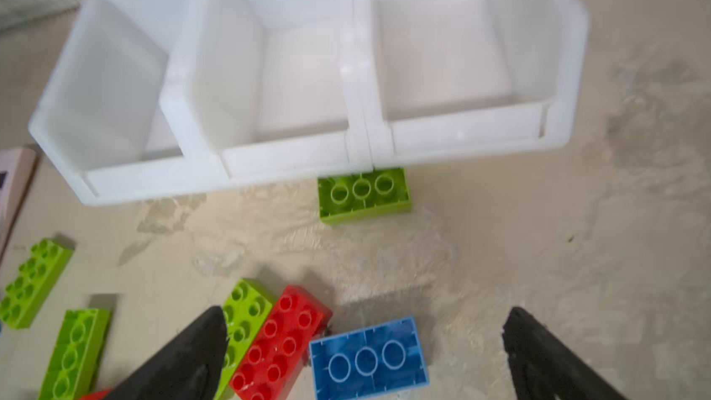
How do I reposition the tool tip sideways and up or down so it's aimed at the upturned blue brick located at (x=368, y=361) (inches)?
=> 0 right / 3 down
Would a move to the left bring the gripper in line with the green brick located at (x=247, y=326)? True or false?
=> true
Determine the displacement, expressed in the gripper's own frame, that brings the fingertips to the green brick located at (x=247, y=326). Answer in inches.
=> 3 left / 3 down / 2 forward
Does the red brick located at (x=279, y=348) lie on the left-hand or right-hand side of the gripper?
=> left
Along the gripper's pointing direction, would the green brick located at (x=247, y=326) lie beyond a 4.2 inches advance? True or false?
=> false
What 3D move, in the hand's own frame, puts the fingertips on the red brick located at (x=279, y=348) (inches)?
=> 2 left / 3 down / 2 forward
